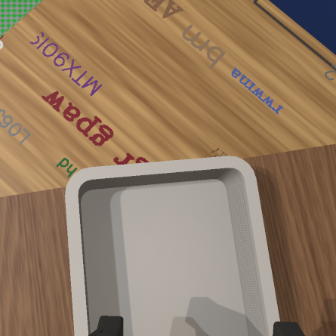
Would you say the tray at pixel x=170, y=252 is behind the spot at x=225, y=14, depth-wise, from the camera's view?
no
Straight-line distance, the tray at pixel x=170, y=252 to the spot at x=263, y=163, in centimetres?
8.5
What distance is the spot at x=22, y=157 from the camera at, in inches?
10.0
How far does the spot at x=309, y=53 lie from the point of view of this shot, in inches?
11.9
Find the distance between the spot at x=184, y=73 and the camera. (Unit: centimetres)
28.4
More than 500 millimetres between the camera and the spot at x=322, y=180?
no
